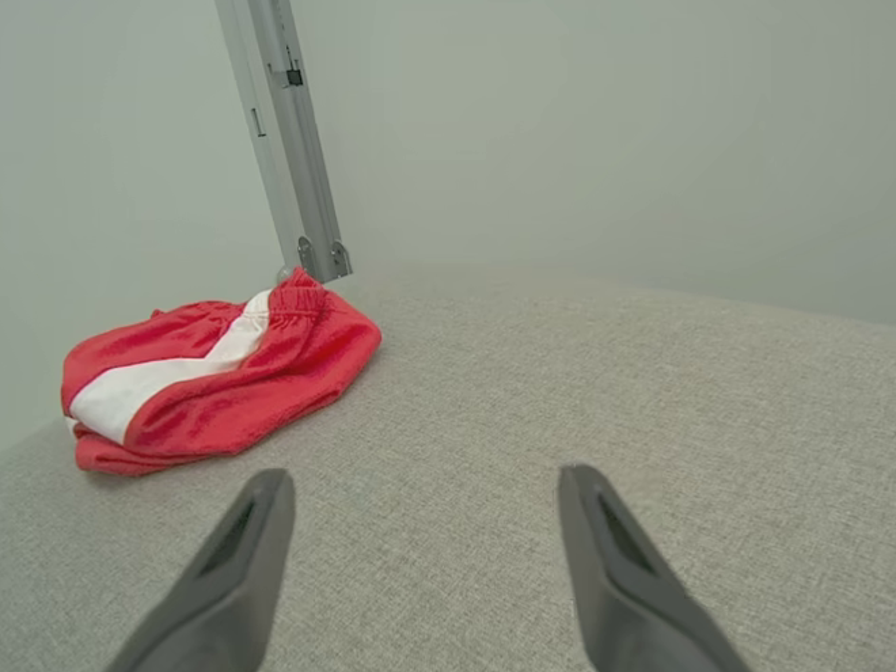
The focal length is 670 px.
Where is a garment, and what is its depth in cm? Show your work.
Pixel: (188, 383)
Edges: (72, 419), (376, 327)
Size in the image = √((376 − 72)² + (419 − 327)²) = 318 px
Actual size ≈ 18.3 cm
Distance = focal length × actual size / size in the image = 670 × 18.3 / 318 = 38.6 cm
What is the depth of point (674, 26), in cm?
62.2
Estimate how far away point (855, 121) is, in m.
0.56
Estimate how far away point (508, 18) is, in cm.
72.2
